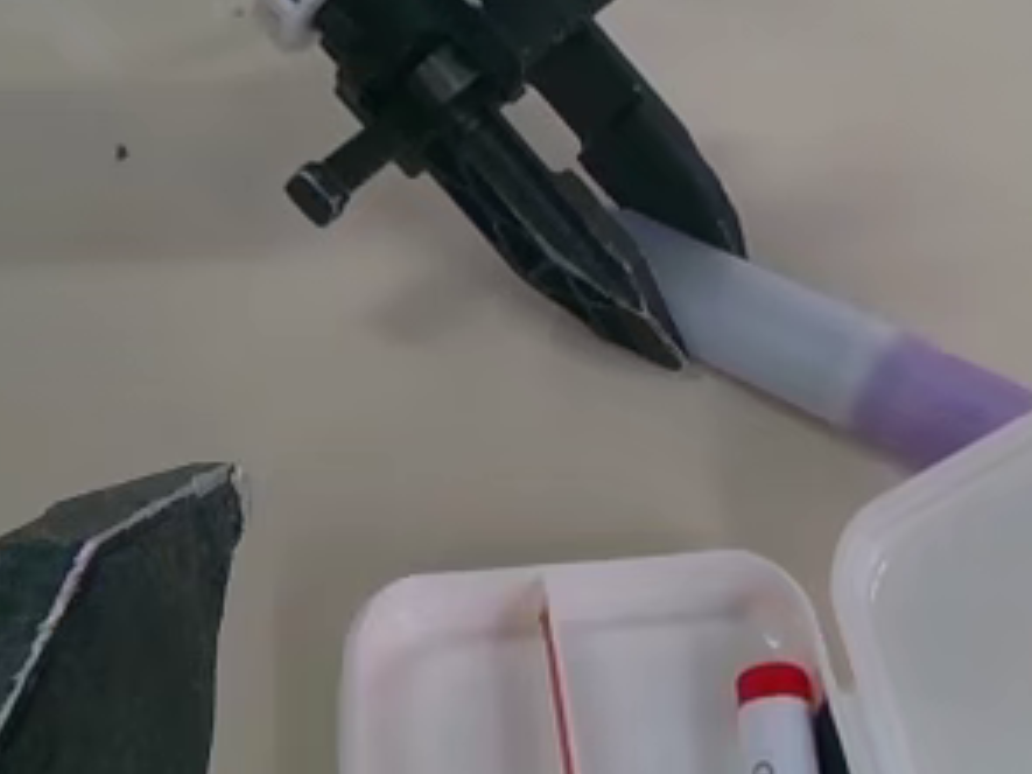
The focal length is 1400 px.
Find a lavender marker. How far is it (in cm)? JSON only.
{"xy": [799, 344], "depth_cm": 29.8}
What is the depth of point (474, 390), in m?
0.303
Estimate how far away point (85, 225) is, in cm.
32.8
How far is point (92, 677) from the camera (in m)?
0.074
